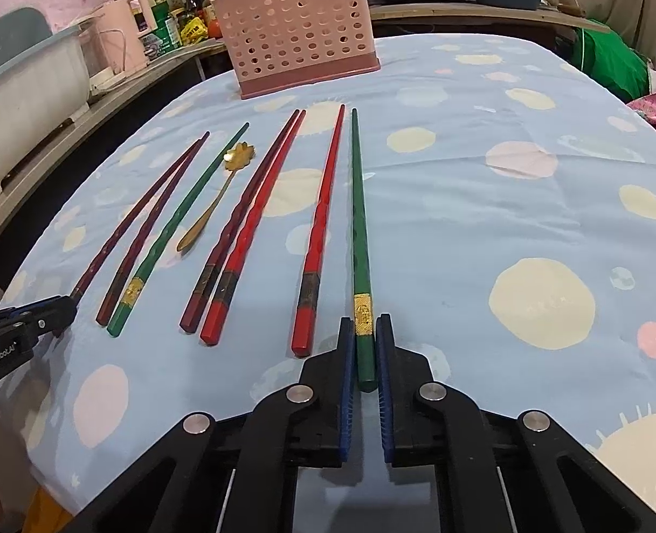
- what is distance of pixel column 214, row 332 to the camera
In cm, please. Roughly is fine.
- 15 cm
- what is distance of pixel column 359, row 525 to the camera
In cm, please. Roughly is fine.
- 8 cm
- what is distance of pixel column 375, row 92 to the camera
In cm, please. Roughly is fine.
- 29 cm
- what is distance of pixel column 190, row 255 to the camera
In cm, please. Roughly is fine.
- 19 cm
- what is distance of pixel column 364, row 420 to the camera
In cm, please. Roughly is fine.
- 11 cm
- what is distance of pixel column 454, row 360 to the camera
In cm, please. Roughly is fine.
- 11 cm
